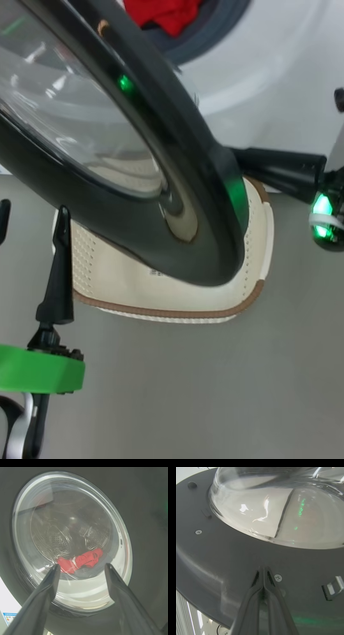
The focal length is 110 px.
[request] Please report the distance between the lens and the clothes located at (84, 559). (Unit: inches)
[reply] 17.6
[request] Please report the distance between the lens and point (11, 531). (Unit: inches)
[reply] 13.8
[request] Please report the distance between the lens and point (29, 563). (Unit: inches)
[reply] 15.7
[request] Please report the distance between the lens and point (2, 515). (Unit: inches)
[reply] 12.5
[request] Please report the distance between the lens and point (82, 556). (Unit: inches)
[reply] 17.6
